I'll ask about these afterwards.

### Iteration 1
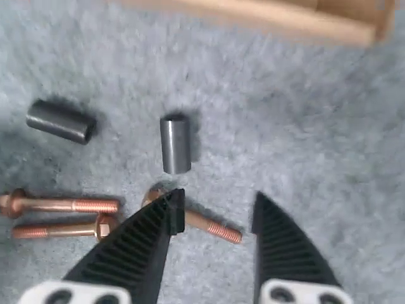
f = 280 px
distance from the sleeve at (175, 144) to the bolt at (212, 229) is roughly 6.8 centimeters

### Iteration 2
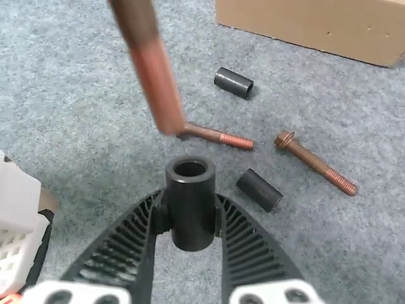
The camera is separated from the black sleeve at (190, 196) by 10.9 centimeters.

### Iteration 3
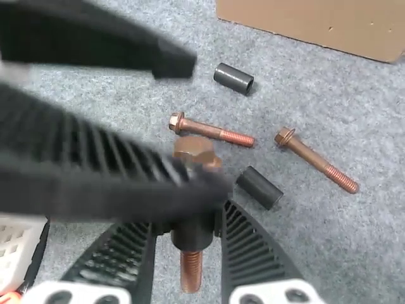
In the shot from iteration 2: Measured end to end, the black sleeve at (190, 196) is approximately 4.1 centimeters.
